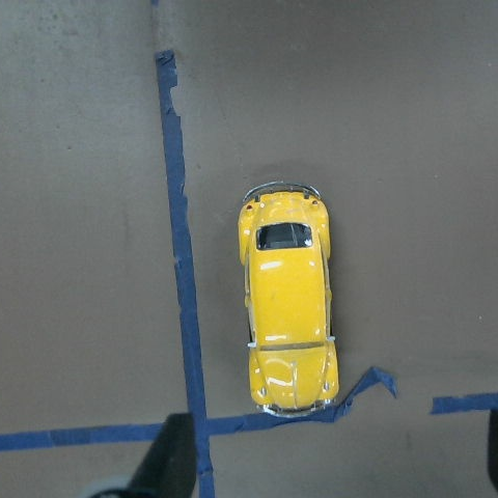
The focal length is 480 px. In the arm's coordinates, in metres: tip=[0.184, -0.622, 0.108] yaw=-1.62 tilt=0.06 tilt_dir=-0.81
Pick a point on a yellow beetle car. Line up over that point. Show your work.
Yellow beetle car: pixel (283, 218)
Where the gripper would land: (320, 358)
Gap right in the image: about -0.017 m
Gap up in the image: about 0.070 m
Image right, in the arm's axes = (cos(yaw), sin(yaw)) = (cos(-1.62), sin(-1.62)) = (-0.049, -0.999)
Image up, in the arm's axes = (-sin(yaw), cos(yaw)) = (0.999, -0.049)
Move = gap right * image right + gap up * image up = -0.017 * (-0.049, -0.999) + 0.070 * (0.999, -0.049) = (0.071, 0.014) m
Goal = tip + move = (0.184, -0.622) + (0.071, 0.014) = (0.255, -0.608) m
Distance to move = sqrt(0.071^2 + 0.014^2) = 0.072 m
Lined up already (within 0.02 m)? 0.072 >= 0.02, so no
